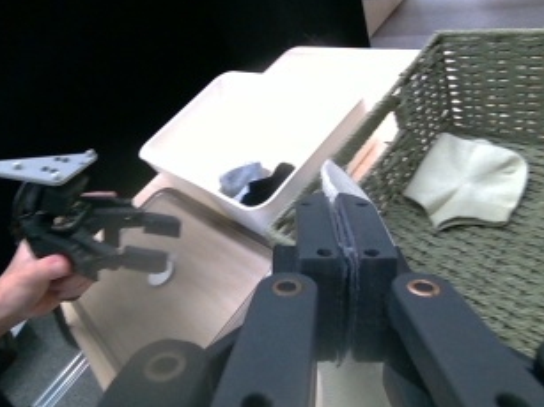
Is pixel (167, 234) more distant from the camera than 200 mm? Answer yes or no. yes
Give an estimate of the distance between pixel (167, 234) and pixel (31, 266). ~12.3 cm
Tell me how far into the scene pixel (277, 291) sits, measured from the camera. ~6.9 cm
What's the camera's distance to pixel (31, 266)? ~36.1 cm
